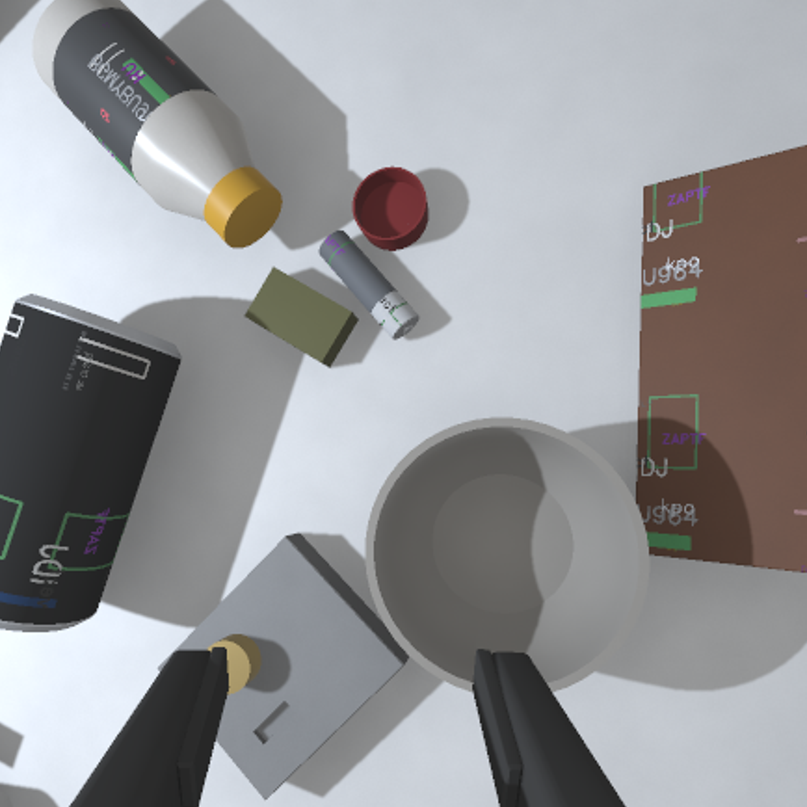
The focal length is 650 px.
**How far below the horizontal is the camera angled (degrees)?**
79

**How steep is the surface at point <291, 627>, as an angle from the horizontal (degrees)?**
0

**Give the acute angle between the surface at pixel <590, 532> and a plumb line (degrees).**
35

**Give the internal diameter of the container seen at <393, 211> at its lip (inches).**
1

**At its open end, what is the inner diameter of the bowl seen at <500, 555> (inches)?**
3

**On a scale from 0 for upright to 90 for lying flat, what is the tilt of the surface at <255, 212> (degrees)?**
0

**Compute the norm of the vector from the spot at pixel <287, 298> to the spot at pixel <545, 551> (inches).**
6

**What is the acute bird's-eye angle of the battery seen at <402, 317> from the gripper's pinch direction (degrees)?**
50

